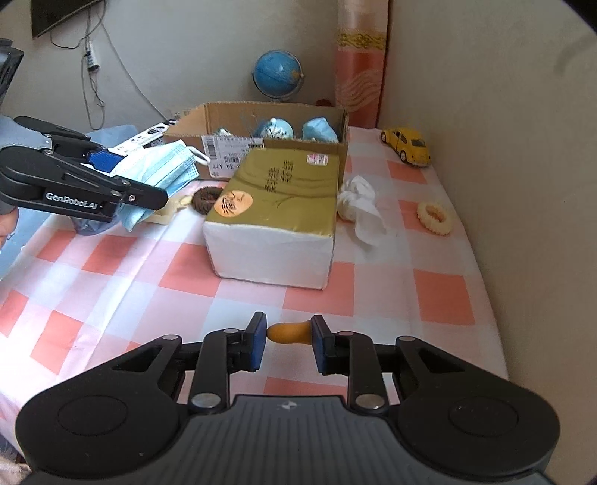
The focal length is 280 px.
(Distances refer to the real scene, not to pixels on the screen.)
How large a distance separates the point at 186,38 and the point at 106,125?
74.7cm

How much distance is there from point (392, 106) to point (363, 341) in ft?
2.53

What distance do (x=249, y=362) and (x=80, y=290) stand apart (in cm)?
23.1

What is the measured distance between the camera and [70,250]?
0.26 meters

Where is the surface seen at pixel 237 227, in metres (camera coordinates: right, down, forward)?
(-0.037, -0.020, 0.190)

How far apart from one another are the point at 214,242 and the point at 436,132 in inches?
15.69

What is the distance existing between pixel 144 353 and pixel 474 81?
41.3 cm

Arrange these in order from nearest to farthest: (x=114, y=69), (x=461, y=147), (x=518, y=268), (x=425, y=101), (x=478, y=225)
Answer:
(x=518, y=268)
(x=478, y=225)
(x=461, y=147)
(x=425, y=101)
(x=114, y=69)

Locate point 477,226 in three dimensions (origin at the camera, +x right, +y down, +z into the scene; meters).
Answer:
(0.212, -0.033, 0.265)

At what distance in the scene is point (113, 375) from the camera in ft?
0.19

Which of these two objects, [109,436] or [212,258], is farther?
[212,258]

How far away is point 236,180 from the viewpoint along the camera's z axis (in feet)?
0.75

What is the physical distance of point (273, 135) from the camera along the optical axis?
13.85 inches

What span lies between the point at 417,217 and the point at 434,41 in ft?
1.19

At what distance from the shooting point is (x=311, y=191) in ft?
0.71

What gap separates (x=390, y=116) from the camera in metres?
0.68

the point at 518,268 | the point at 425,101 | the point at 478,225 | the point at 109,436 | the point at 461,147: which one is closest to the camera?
the point at 109,436

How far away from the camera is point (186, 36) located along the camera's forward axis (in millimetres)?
944

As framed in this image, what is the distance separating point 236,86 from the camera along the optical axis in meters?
1.14

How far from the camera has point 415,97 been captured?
0.47 meters

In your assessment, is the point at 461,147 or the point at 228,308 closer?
the point at 228,308

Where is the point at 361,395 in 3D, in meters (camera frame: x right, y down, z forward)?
(0.017, 0.033, 0.059)

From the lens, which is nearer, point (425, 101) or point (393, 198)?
point (393, 198)
